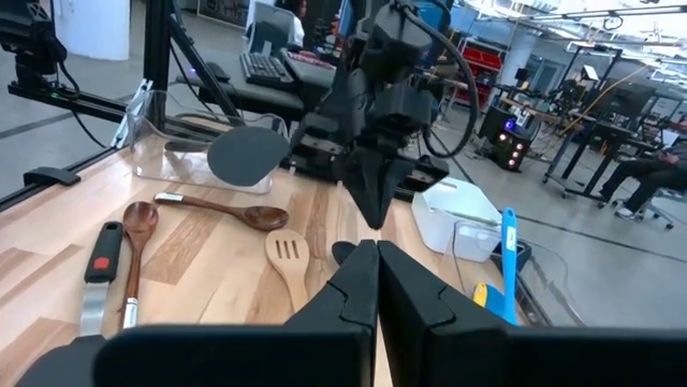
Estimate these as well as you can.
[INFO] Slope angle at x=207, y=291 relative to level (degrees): 0
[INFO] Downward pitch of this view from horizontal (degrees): 24
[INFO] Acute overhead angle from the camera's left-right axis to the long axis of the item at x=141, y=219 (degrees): 61
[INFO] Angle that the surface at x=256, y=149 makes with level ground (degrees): 44
